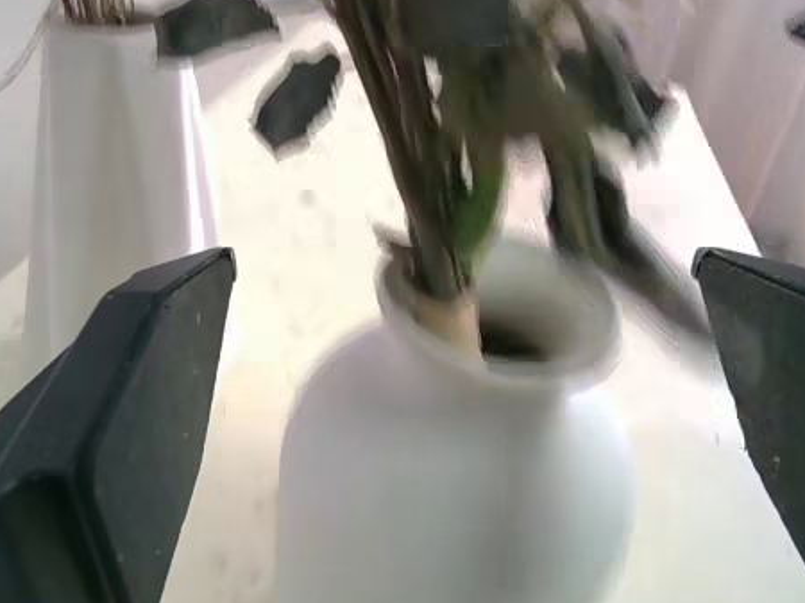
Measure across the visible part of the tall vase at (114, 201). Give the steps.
Physical size ≈ 6.0 cm
Endpoints: (34, 196), (213, 208)
Size in the image = sqrt((213 - 34)^2 + (208 - 196)^2) = 179 px
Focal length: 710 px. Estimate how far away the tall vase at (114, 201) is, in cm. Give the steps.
Distance = focal length * physical size / size in the image = 710 * 6.0 / 179 = 23.8 cm
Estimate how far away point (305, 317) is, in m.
0.344
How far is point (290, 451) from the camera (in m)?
0.152
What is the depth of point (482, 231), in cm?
13.7
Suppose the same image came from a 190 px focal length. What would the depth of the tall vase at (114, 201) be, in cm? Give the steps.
Distance = focal length * physical size / size in the image = 190 * 6.0 / 179 = 6.4 cm
